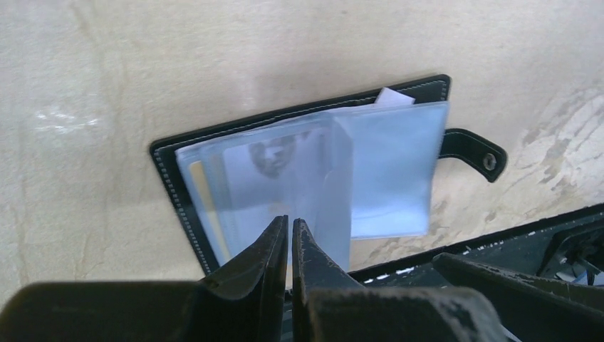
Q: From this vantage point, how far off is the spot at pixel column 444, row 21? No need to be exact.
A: 0.16 metres
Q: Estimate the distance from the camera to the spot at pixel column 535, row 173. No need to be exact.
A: 0.26 metres
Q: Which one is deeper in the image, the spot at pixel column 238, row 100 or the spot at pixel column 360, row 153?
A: the spot at pixel column 360, row 153
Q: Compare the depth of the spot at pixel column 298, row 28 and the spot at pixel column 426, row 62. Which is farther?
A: the spot at pixel column 426, row 62
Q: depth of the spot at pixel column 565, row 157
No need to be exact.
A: 0.27 metres
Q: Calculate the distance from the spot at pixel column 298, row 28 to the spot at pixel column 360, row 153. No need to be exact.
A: 0.07 metres
